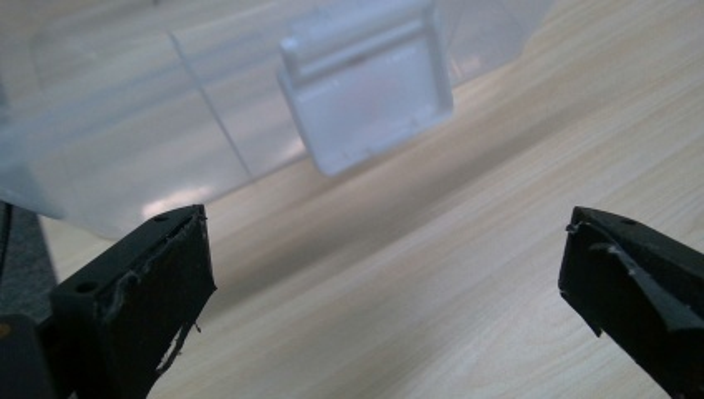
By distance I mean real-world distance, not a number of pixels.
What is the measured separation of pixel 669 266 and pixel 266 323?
0.537 ft

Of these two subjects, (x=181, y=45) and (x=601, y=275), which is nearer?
(x=601, y=275)

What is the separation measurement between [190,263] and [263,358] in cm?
11.5

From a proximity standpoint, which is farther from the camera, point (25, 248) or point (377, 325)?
point (25, 248)

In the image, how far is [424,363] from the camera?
0.178 metres

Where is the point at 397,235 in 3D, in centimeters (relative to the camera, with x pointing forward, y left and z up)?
(20.1, -2.5, -2.0)

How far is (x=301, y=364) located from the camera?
0.176 metres

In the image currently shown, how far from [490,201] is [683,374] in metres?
0.154

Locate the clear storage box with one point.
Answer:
(125, 140)

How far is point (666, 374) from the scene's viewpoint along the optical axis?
0.063 metres

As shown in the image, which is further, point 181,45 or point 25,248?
point 25,248

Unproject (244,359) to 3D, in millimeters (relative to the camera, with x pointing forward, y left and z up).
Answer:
(176, 53, -78)

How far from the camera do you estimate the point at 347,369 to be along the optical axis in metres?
0.176

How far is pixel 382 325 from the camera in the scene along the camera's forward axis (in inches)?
7.22

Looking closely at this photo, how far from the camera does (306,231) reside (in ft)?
0.656

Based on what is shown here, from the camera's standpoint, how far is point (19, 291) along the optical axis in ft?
2.552

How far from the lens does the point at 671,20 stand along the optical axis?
26.1 centimetres

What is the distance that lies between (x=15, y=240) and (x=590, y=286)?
1.106 metres
